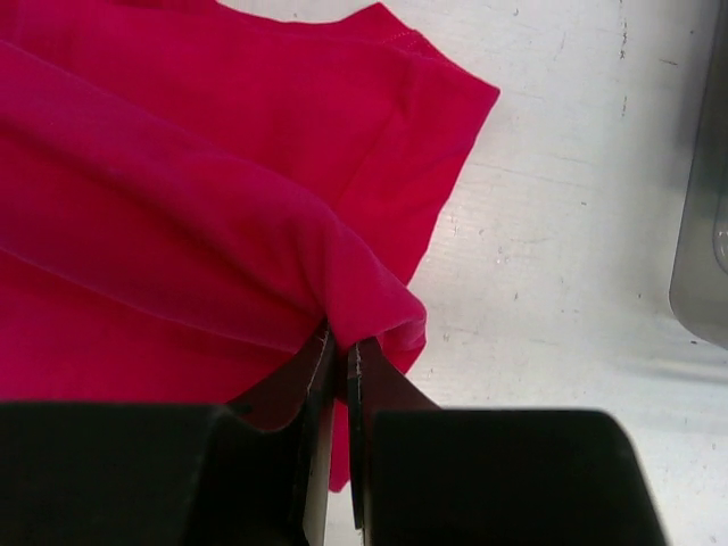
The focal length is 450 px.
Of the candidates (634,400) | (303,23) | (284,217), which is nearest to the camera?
(284,217)

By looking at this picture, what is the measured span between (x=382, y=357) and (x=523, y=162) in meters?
0.193

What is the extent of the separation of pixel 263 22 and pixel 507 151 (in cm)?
14.8

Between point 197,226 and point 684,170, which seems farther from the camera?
point 684,170

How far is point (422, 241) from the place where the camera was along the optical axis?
0.806 ft

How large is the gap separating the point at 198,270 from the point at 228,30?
0.460 ft

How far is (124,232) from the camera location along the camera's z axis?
15.2 centimetres

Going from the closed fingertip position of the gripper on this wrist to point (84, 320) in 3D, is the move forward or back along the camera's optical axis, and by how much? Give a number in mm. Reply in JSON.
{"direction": "forward", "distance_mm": 47}

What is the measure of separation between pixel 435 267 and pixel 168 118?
0.158m

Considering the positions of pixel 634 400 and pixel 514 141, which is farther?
pixel 634 400

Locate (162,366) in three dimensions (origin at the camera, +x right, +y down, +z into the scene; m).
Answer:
(-0.091, 0.039, 0.200)

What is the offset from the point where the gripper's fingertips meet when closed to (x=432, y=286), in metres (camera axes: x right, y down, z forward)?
(0.045, -0.013, 0.105)

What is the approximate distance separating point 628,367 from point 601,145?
0.139 meters

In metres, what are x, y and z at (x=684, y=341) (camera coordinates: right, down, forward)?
(0.206, 0.040, 0.283)

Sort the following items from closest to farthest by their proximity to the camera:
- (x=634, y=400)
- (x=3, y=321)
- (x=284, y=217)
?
(x=284, y=217), (x=3, y=321), (x=634, y=400)

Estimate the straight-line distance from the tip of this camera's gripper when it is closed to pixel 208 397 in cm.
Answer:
9.6

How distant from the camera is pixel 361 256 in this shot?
0.432 ft

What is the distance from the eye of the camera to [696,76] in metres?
0.266

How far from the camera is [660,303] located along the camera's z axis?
278 millimetres

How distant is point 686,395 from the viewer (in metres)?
0.287

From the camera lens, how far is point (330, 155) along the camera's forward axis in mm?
228

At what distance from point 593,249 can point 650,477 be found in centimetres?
15.7

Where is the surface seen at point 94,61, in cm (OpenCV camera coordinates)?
(-12.8, -10.3, 20.9)

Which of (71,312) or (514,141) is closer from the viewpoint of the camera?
(71,312)

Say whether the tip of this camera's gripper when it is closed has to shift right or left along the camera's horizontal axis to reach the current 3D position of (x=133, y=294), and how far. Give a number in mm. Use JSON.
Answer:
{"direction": "left", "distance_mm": 77}

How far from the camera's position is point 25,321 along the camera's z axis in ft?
0.641

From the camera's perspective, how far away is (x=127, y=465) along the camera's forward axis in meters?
0.031
